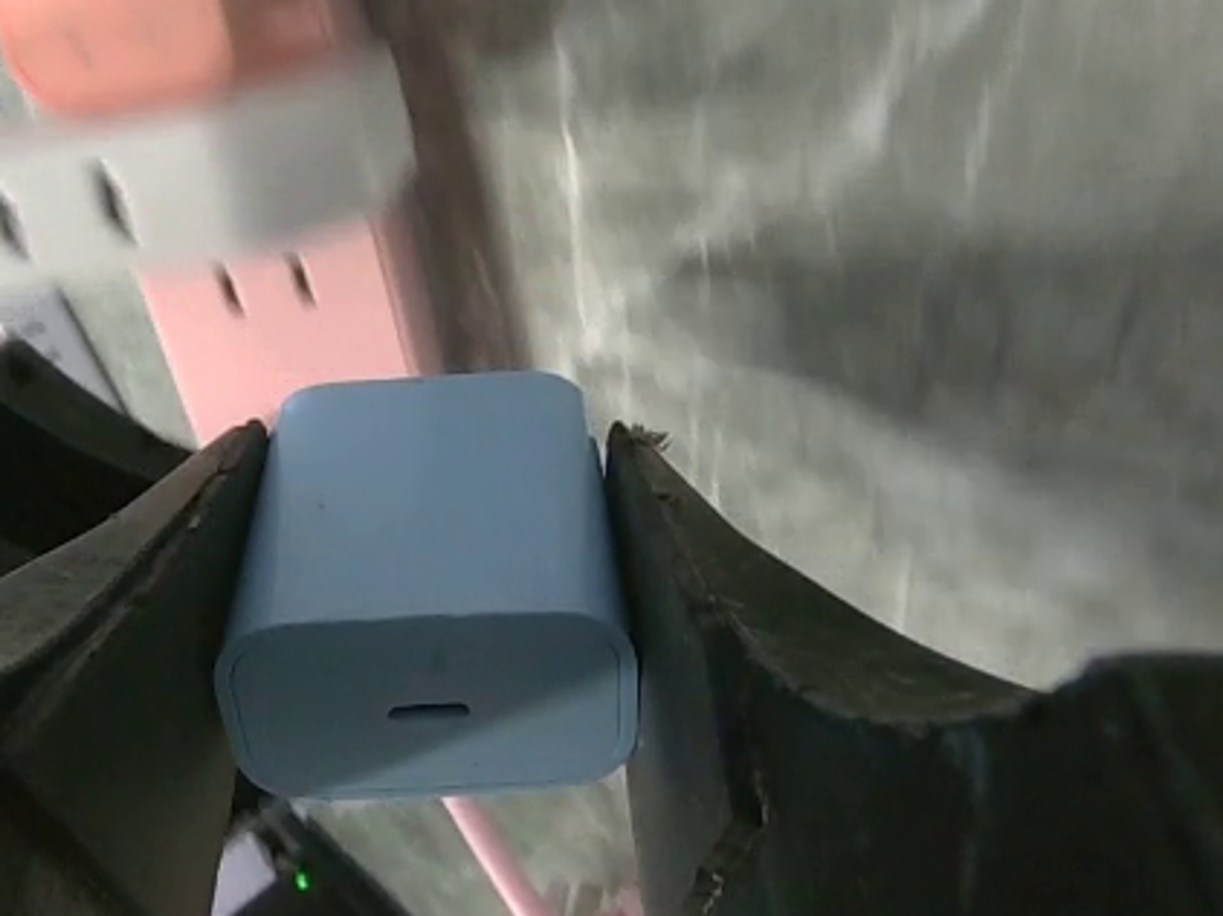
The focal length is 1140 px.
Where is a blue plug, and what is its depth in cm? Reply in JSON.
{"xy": [433, 586], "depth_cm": 11.1}
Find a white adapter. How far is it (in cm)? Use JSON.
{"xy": [123, 195], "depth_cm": 12.7}
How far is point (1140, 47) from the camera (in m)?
0.099
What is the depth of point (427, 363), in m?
0.209
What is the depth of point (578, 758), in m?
0.117
